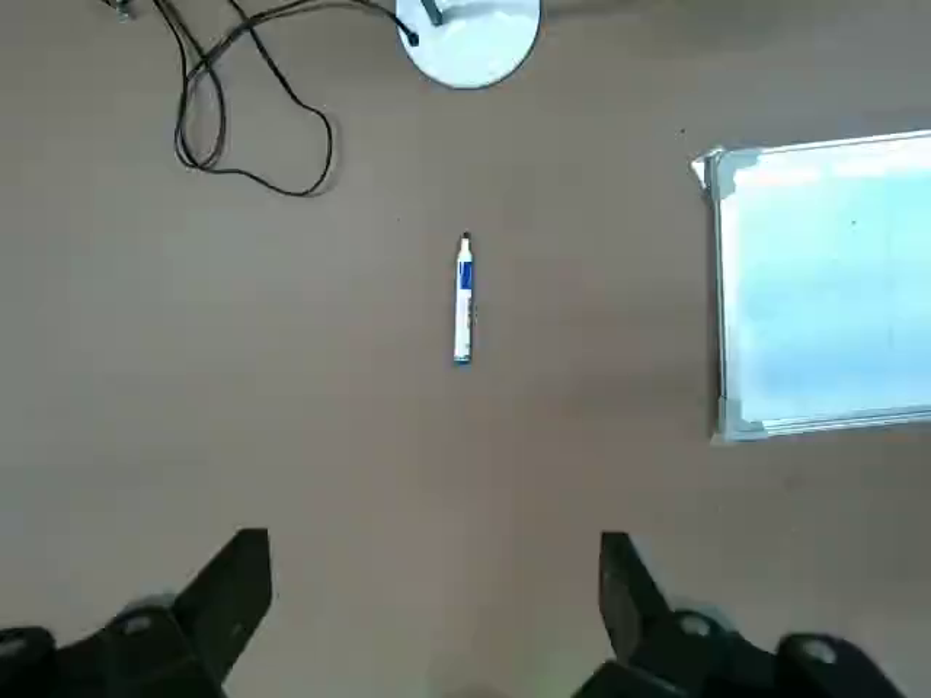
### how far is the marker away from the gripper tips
44.5 cm

